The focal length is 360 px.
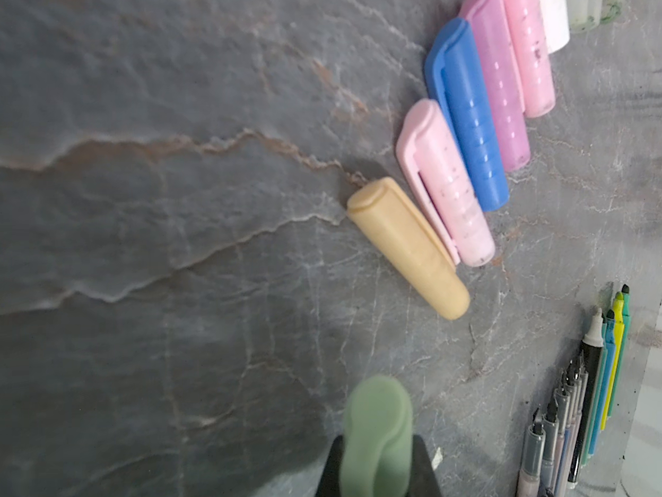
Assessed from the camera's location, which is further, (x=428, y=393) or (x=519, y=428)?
(x=519, y=428)

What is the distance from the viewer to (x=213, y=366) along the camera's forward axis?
8.0 centimetres

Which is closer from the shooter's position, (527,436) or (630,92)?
(527,436)

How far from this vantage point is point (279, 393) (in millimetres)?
92

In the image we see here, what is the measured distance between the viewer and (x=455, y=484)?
0.158m

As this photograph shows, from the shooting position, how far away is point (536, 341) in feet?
0.638

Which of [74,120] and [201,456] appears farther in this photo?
[201,456]

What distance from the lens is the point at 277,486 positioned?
0.096 m

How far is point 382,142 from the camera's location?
0.323 feet

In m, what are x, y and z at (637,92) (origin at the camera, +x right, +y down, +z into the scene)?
(0.236, -0.112, 0.243)

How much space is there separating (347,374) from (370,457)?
0.032 m

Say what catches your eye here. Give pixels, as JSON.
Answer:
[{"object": "green cap", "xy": [377, 414]}]

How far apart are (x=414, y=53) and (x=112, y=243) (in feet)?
0.284

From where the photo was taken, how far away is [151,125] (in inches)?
2.62

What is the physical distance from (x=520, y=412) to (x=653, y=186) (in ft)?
1.022

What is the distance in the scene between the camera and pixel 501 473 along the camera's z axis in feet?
0.628

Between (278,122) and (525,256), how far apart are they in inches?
5.63

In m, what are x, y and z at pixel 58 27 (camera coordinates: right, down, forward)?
(-0.039, -0.030, 0.058)
